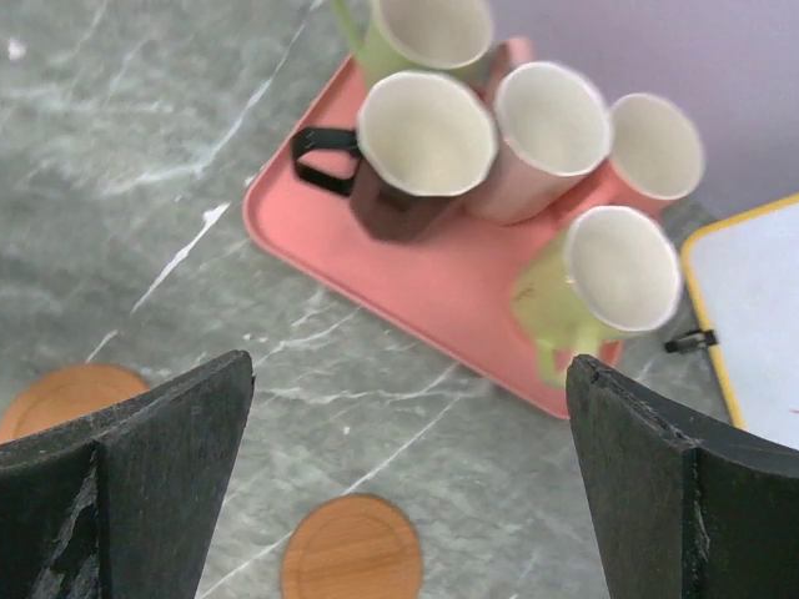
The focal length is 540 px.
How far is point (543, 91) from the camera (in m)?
0.36
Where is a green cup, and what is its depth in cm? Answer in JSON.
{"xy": [428, 34], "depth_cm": 37.4}
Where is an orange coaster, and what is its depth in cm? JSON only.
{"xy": [351, 555], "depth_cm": 34.7}
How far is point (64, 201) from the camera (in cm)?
35.9
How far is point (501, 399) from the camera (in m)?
0.41
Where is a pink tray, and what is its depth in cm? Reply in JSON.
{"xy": [432, 283], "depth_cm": 41.5}
